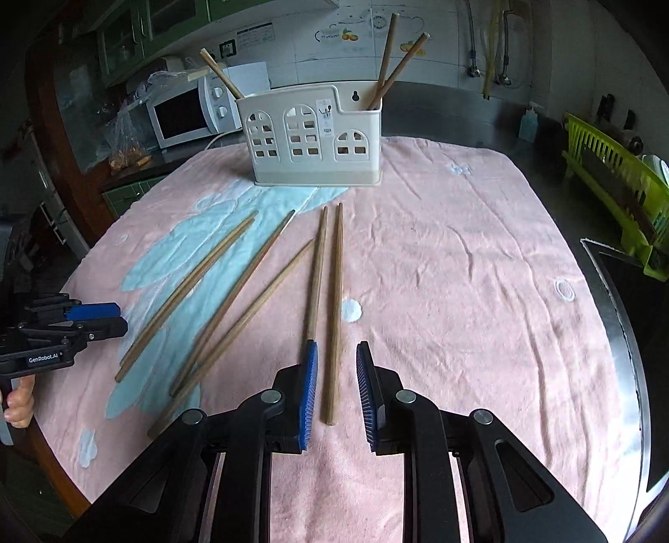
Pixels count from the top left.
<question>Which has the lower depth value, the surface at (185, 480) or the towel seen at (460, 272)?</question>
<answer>The surface at (185, 480) is closer to the camera.</answer>
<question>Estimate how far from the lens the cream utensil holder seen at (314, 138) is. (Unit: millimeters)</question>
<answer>Approximately 293 mm.</answer>
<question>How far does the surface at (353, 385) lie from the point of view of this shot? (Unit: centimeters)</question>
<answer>It's about 16.2 cm away.</answer>
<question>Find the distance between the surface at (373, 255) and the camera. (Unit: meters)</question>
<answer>Somewhere near 0.242 m.</answer>
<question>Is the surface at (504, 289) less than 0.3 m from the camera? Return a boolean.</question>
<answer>True</answer>
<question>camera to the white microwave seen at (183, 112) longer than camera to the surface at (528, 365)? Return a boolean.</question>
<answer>True</answer>
